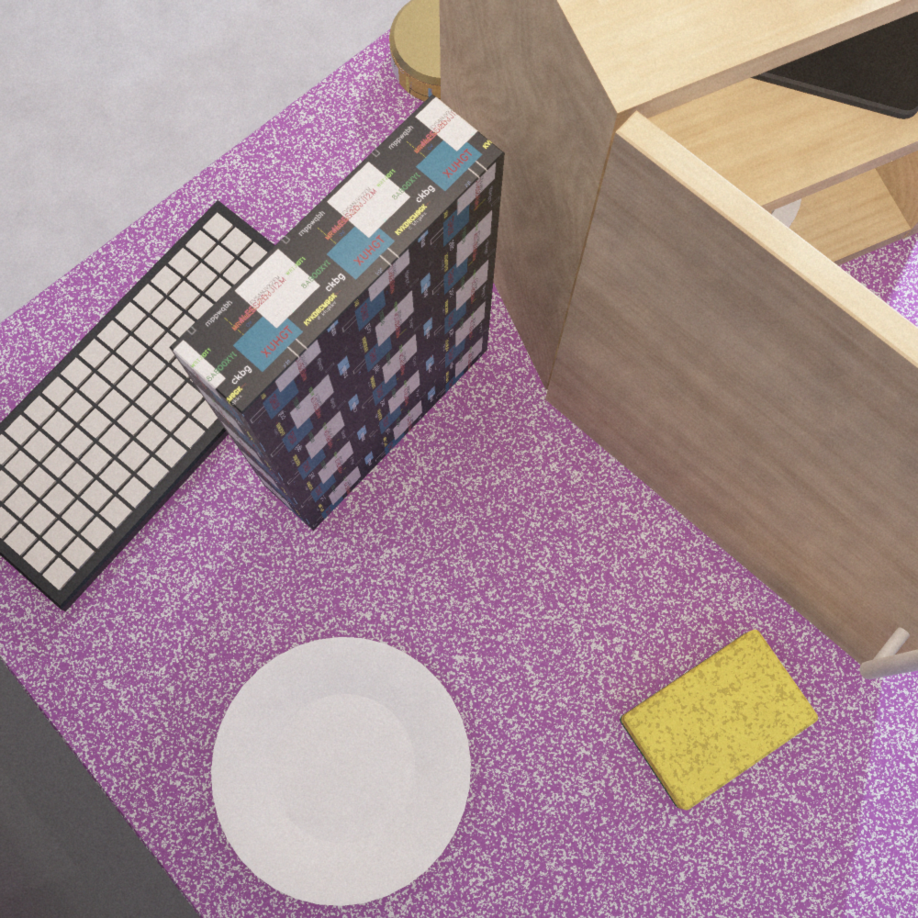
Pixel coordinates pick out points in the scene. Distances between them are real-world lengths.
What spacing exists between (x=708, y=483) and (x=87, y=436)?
17.30 inches

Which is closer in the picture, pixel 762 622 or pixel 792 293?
pixel 792 293

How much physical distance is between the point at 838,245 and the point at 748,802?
416 mm

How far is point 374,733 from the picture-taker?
77.9 cm

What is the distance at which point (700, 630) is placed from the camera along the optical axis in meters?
0.803

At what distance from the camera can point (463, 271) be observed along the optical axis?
0.662m

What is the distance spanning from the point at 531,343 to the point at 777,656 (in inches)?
11.15

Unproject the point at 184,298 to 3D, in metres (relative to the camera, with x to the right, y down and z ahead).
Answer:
(-0.204, -0.119, 0.845)

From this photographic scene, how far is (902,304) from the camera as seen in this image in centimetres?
86.7

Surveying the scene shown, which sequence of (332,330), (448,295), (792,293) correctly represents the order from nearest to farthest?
(792,293) → (332,330) → (448,295)

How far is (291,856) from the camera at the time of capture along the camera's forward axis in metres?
0.752

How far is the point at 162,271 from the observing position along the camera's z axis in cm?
85.1

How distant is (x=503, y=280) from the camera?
2.731 ft

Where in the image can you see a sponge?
(718, 720)

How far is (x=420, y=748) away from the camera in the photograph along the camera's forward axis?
2.541 feet

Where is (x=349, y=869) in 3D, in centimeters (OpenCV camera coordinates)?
(-7.2, 27.1, 74.9)

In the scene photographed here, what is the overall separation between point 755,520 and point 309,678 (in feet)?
1.041

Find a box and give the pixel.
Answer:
(357, 314)

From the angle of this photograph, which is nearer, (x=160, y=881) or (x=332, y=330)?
(x=332, y=330)
